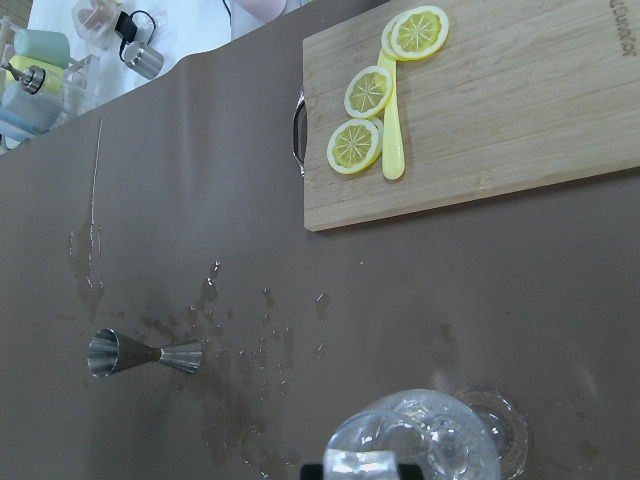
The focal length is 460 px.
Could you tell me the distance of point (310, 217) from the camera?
1.591 feet

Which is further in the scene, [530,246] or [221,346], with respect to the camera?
[221,346]

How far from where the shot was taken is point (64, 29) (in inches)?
47.07

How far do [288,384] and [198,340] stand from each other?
0.460 ft

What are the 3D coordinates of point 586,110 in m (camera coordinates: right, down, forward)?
(0.212, -0.102, 0.368)

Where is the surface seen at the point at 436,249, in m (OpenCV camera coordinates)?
(0.105, 0.010, 0.421)

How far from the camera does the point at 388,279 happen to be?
1.441ft

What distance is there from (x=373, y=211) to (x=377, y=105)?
10.7 cm

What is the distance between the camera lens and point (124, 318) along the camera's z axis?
63.0 cm

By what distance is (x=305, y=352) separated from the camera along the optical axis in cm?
46.7

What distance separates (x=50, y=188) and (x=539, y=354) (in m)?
0.819

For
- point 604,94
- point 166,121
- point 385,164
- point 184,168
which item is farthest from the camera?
point 166,121

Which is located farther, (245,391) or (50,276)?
(50,276)

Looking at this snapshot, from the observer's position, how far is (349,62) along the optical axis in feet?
1.660

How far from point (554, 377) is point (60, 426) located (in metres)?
0.637

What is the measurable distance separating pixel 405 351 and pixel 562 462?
14.2cm

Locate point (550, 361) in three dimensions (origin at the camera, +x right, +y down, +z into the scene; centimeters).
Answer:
(17.5, 9.4, 35.3)

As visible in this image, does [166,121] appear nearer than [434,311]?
No

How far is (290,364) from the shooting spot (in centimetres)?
47.4

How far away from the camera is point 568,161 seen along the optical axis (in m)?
0.367

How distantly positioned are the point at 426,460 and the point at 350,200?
29.7 cm

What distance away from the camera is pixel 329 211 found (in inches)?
18.63

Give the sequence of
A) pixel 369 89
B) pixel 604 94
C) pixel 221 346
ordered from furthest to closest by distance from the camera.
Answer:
pixel 221 346, pixel 369 89, pixel 604 94
